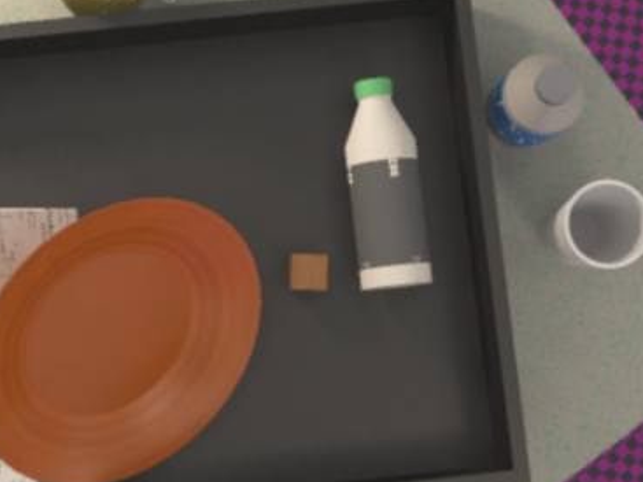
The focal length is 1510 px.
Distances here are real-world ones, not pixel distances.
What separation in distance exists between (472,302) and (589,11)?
1.087m

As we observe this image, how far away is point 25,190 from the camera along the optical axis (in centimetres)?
122.8

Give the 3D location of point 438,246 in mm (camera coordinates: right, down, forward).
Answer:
(97, 4, 1252)

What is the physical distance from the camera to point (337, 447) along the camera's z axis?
1231 millimetres

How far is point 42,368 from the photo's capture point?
1105mm

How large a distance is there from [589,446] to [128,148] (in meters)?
0.451

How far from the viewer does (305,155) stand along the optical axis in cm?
124.9

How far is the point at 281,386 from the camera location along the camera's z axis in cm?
123.1

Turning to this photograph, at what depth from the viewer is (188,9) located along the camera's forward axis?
1179mm

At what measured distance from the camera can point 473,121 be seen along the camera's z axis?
1.189m

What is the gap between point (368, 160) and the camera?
1.199m

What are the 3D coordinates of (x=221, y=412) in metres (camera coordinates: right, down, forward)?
(-0.081, 0.140, 1.225)

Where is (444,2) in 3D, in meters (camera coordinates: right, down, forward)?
(0.099, -0.193, 1.227)

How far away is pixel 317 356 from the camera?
1.236 m
